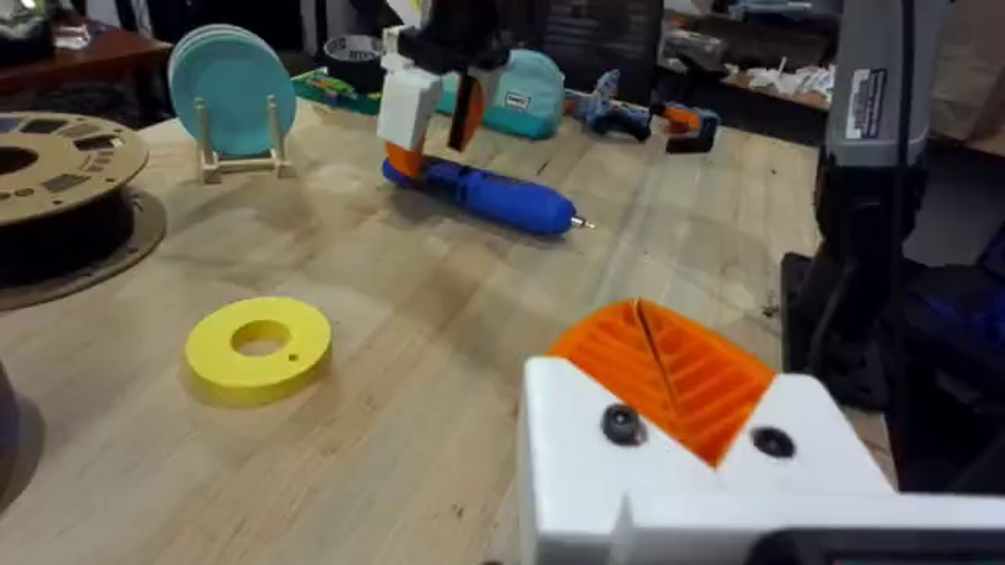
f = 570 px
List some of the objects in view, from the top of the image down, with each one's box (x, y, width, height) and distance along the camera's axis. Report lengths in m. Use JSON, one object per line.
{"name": "light blue plate", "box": [170, 33, 127, 124], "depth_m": 0.575}
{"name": "teal zipper pouch", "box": [438, 49, 126, 89], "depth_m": 0.753}
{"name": "blue orange toy gun", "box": [565, 69, 85, 74], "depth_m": 0.801}
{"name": "cardboard filament spool", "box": [0, 113, 165, 196], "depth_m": 0.411}
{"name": "yellow ring", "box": [185, 297, 146, 109], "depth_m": 0.348}

